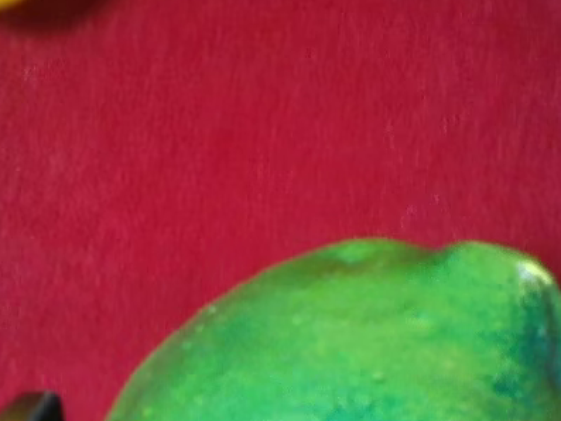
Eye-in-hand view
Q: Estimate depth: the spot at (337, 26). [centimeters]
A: Approx. 27.8 cm.
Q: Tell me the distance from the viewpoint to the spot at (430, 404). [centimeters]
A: Approx. 8.4 cm.
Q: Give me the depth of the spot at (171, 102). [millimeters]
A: Approx. 280 mm.
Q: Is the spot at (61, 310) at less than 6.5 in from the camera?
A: Nope.
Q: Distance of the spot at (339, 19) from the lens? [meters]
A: Approx. 0.277 m.
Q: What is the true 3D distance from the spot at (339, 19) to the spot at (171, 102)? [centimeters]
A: Approx. 6.1 cm.
